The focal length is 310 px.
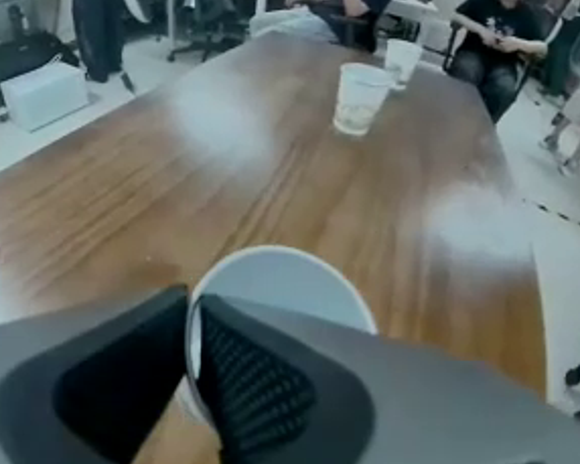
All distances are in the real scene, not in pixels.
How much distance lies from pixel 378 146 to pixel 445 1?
3.835 meters

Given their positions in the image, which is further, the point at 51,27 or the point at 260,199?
the point at 51,27

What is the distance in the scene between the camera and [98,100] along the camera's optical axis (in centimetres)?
157.9

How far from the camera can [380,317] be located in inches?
10.71

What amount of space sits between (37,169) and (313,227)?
0.317 meters

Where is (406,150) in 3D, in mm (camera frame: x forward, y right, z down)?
(447, 173, -109)

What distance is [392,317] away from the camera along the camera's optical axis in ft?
0.899

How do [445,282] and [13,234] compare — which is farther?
[445,282]

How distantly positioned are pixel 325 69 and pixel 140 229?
54.5 centimetres

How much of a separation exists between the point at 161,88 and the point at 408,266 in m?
0.442

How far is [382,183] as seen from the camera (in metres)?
0.387

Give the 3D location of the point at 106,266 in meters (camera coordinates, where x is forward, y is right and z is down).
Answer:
(0.235, -0.150, 0.038)

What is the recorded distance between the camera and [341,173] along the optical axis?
0.384 metres

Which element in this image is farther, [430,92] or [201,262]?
[430,92]

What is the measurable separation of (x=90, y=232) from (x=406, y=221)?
1.066 ft

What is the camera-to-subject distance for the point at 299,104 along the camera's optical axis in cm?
48.4

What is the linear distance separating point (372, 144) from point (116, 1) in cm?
209.4

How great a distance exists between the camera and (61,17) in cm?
162.0

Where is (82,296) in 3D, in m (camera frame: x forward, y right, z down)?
(0.213, -0.157, 0.062)

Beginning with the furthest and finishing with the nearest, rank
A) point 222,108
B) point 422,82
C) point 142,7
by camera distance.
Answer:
point 142,7 → point 422,82 → point 222,108

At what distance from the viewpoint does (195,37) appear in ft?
7.733

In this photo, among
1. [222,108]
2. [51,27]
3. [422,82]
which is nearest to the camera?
[222,108]

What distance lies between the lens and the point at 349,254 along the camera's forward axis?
0.307 meters
